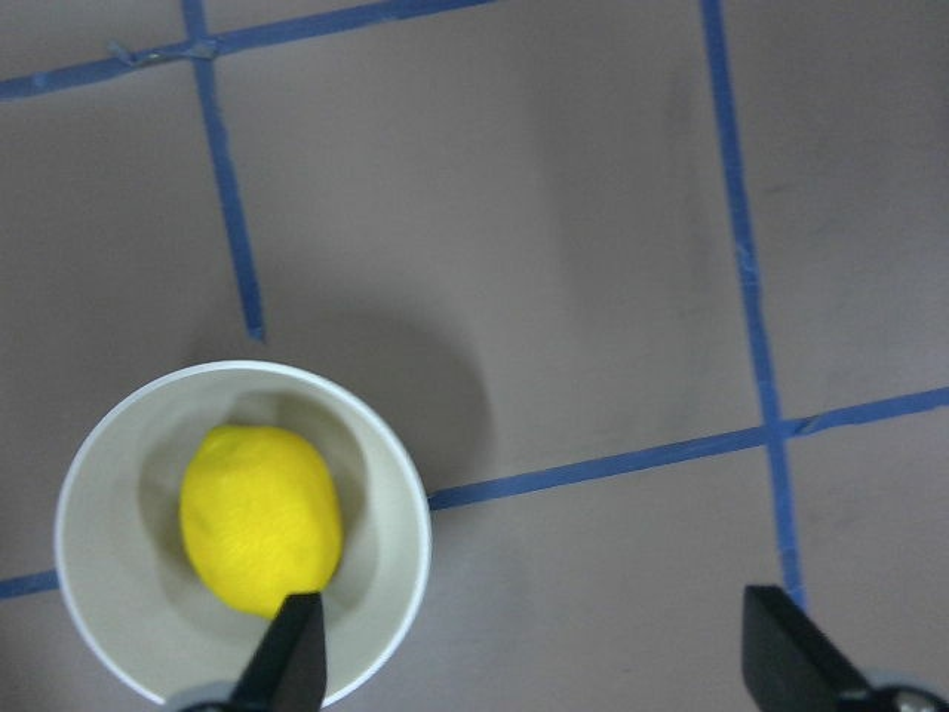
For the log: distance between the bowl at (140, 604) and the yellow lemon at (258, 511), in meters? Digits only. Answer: 0.075
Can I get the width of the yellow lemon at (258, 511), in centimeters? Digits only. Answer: 6.8
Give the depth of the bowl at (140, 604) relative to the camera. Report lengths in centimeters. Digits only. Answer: 30.6
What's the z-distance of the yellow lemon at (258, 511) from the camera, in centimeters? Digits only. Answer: 28.9
